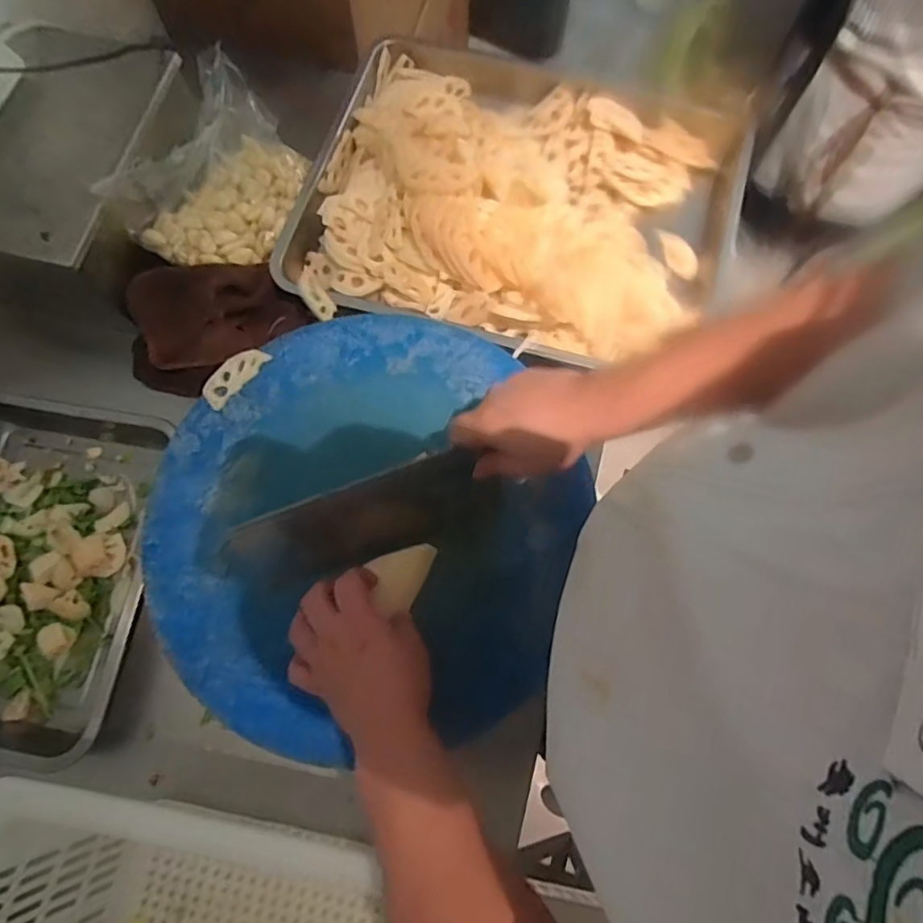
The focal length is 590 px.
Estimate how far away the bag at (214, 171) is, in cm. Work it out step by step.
Opposite edges: (262, 101), (141, 247)
Real span ≈ 20.5 cm
Apparent span = √((262 − 141)² + (247 − 101)²) = 190 px
Depth = focal length × real span ÷ apparent span = 590 × 20.5 ÷ 190 = 63.7 cm
